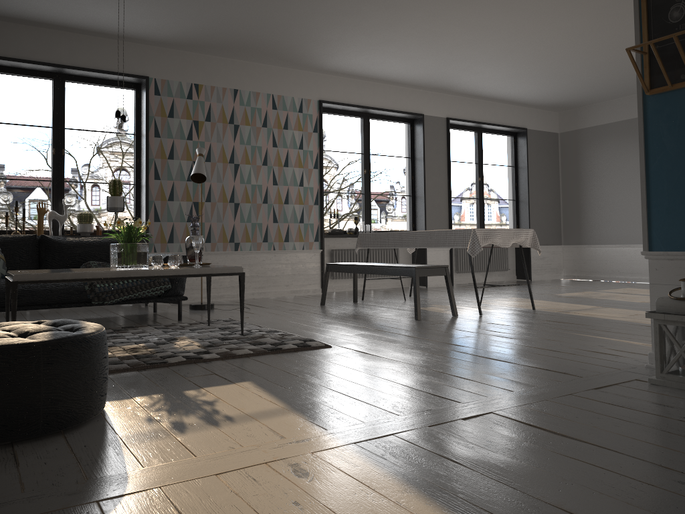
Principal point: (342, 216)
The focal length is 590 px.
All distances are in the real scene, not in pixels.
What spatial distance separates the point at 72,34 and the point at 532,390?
604cm

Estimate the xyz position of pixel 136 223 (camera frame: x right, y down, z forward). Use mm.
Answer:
(-1438, 51, 4123)

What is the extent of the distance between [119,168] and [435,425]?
37124 millimetres

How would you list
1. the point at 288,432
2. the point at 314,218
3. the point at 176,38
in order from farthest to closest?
the point at 314,218
the point at 176,38
the point at 288,432

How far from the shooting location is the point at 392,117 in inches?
353

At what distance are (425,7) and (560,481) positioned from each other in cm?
511

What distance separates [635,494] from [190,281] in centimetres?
604

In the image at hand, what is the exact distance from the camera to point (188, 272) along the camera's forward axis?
4.01 metres

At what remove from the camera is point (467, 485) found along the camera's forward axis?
159cm

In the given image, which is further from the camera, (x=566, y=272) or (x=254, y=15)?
(x=566, y=272)

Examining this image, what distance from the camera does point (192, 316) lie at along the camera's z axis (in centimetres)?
560

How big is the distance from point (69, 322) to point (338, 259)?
5992 millimetres

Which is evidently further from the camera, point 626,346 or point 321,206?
point 321,206

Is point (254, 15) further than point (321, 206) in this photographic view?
No

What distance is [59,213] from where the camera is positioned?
6.47 metres

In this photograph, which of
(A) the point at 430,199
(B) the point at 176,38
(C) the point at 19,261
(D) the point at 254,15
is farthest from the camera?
(A) the point at 430,199

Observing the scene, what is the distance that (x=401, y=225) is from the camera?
47662mm

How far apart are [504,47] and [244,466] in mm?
6456

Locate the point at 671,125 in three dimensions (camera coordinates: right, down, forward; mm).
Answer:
(1655, -458, 2979)

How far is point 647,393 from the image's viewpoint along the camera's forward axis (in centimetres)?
253

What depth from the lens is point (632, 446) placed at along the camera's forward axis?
6.14 feet

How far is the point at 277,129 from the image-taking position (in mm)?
7699

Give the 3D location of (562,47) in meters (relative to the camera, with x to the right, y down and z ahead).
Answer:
(2.66, -2.04, 7.14)
